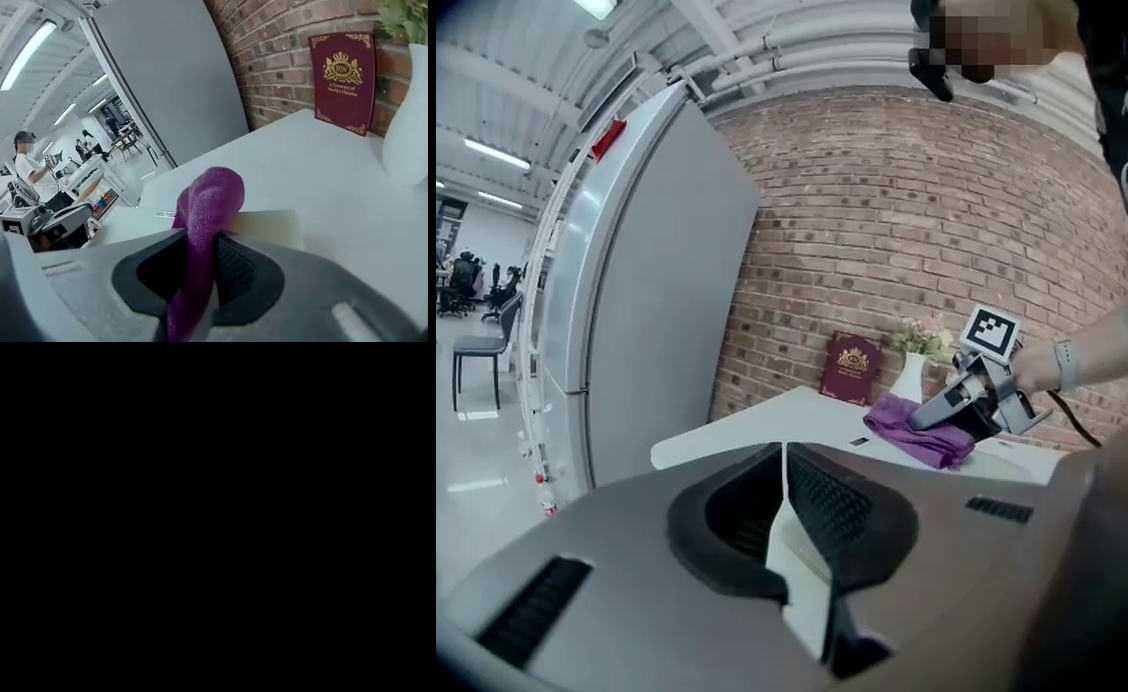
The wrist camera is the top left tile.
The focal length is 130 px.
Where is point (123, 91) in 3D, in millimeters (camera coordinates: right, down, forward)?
(-397, -358, 431)

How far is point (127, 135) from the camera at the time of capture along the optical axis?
2.992 meters

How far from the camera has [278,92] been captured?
0.459m

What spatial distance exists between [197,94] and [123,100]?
0.351 metres

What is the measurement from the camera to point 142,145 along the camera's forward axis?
3533 mm

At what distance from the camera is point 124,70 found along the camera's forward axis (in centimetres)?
39.3

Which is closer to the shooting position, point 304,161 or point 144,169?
point 304,161

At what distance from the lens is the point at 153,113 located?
542 millimetres

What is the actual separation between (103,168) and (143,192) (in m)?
1.326

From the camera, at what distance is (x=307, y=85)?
321 millimetres

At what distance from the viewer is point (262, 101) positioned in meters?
0.594

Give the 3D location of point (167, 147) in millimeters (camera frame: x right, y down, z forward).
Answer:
(-255, -125, 660)

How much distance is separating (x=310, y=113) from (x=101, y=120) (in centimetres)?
511.2

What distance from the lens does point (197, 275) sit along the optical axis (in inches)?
3.32

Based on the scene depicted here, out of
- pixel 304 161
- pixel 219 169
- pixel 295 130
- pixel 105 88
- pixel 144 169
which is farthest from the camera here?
pixel 105 88

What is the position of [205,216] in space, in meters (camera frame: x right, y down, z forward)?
(-0.007, 0.036, 0.098)

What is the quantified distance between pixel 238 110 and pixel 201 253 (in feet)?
2.352

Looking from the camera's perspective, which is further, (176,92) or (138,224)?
(176,92)

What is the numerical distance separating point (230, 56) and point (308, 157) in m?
0.714

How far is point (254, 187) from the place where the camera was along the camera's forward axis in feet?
0.768

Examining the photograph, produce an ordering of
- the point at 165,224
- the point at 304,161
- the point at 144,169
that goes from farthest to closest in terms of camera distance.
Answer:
1. the point at 144,169
2. the point at 304,161
3. the point at 165,224

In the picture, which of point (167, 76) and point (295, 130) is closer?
point (295, 130)

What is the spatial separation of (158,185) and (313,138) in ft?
1.377
